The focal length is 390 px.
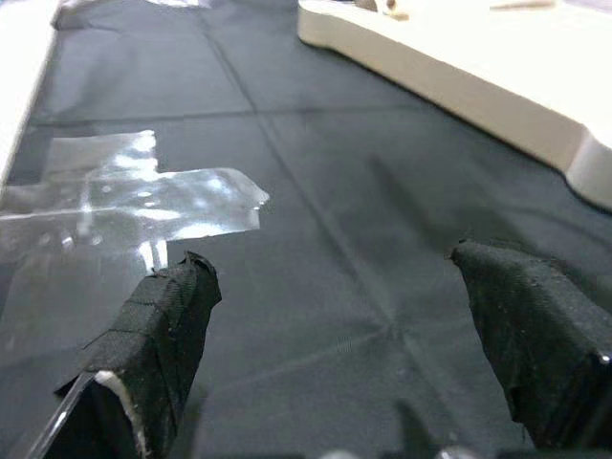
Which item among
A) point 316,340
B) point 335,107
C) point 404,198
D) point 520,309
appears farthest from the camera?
point 335,107

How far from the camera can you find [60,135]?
0.254m

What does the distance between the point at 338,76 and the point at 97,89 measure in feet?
0.679

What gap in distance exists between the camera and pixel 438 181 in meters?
0.255

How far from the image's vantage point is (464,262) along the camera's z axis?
0.102 metres

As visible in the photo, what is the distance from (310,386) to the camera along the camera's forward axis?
15.2cm

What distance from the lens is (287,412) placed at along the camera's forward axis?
0.143 meters

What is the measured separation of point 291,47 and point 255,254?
0.973 feet

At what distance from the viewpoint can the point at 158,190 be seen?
0.724 ft

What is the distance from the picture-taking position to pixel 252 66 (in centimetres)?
36.9

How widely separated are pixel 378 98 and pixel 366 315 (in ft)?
0.730

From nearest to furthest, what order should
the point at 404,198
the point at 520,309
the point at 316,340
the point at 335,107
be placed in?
the point at 520,309 → the point at 316,340 → the point at 404,198 → the point at 335,107

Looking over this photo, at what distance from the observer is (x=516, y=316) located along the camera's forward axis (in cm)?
7.8

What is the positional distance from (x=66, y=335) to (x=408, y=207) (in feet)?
0.609

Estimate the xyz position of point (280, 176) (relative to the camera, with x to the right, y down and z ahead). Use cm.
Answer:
(-2.0, -3.4, 24.9)

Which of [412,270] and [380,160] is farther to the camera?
[380,160]

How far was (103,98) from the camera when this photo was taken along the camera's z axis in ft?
0.968

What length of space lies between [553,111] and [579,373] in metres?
0.253

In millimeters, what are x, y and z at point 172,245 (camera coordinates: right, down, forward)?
(-70, 7, 194)

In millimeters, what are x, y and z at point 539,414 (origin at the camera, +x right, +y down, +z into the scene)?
(42, 34, 72)

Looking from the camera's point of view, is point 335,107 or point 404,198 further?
point 335,107

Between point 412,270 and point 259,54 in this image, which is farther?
point 259,54

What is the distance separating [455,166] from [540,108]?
70mm
